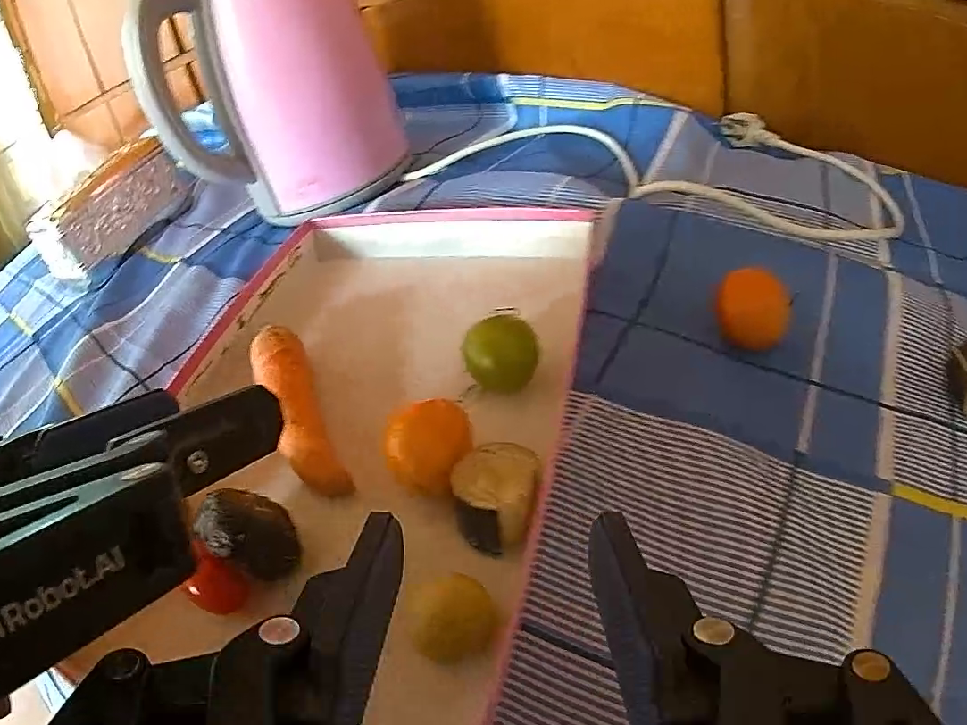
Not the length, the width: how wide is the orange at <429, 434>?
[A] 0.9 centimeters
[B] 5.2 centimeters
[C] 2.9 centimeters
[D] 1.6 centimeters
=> [C]
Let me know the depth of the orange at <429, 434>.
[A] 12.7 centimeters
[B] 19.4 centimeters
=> [B]
